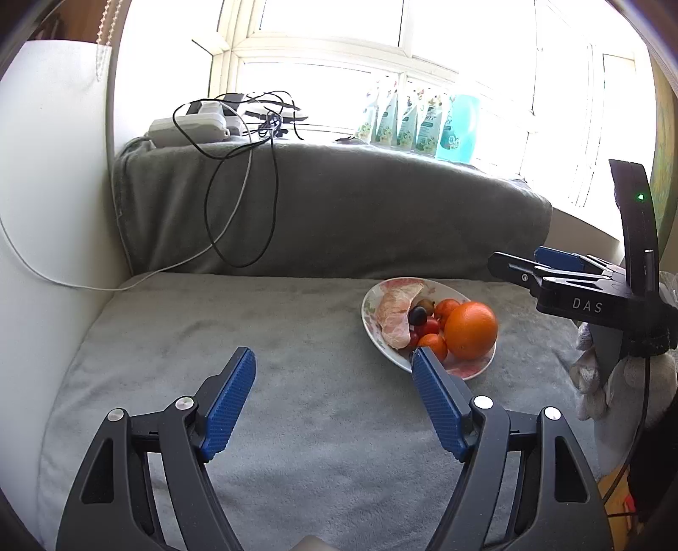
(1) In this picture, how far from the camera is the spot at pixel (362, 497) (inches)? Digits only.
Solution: 6
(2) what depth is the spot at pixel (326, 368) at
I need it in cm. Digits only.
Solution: 26
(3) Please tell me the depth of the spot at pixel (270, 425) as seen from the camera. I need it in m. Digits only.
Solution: 0.20
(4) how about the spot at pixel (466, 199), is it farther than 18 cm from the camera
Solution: yes
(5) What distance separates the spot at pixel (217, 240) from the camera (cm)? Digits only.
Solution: 36
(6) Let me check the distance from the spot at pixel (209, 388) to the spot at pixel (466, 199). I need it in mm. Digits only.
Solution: 437
